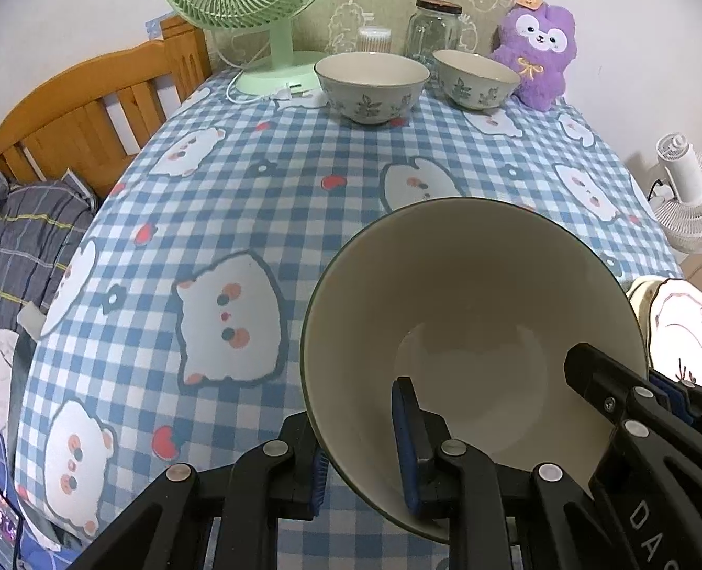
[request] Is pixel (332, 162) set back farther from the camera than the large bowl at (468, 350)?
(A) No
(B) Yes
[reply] B
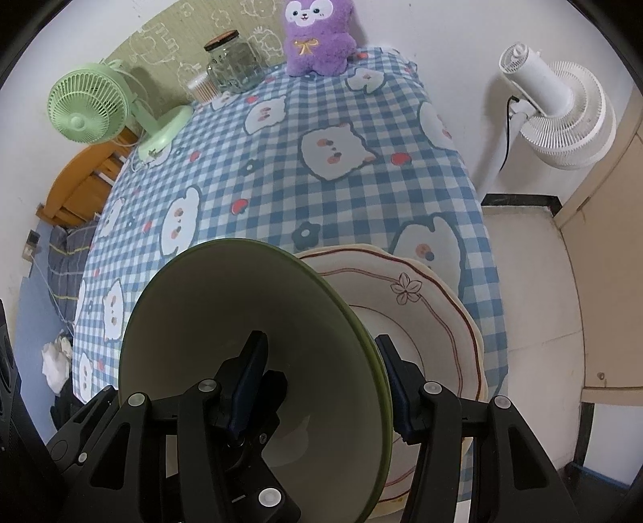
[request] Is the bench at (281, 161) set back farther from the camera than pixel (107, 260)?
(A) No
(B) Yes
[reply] A
